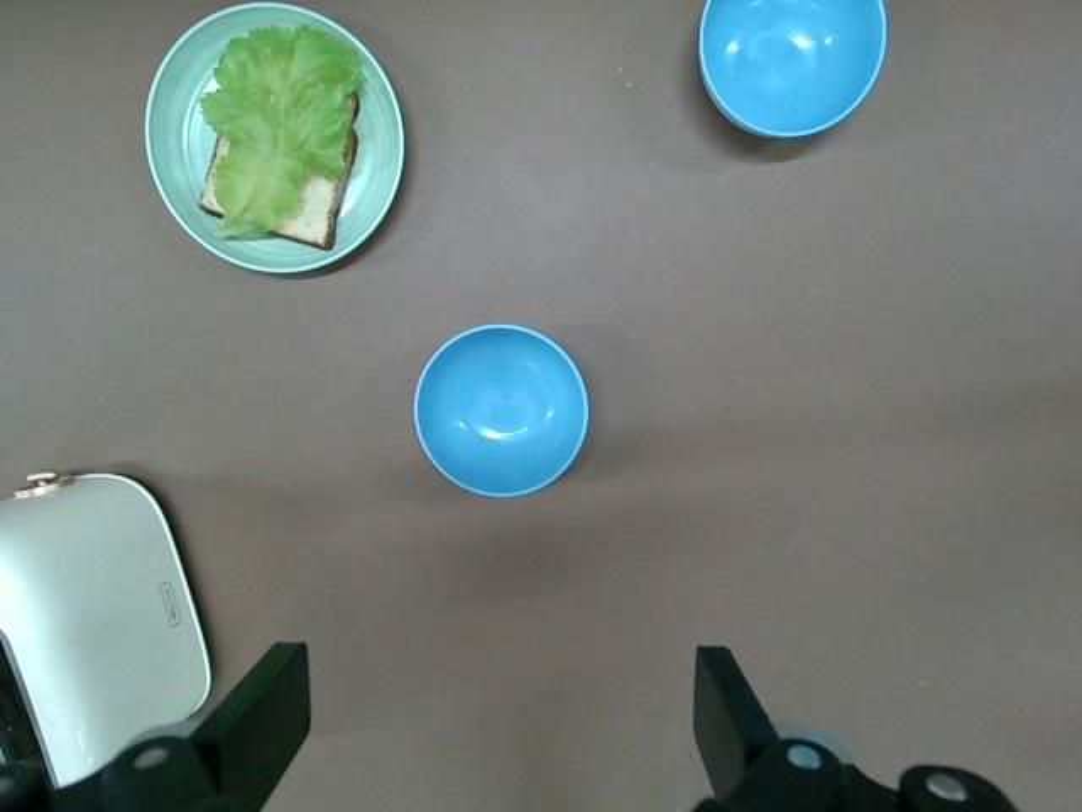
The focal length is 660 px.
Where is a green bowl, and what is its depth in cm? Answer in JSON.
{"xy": [178, 134], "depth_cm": 52.4}
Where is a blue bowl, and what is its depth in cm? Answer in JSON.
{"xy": [501, 406], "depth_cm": 55.4}
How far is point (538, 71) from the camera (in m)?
0.525
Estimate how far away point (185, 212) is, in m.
0.526
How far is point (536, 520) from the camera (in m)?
0.579
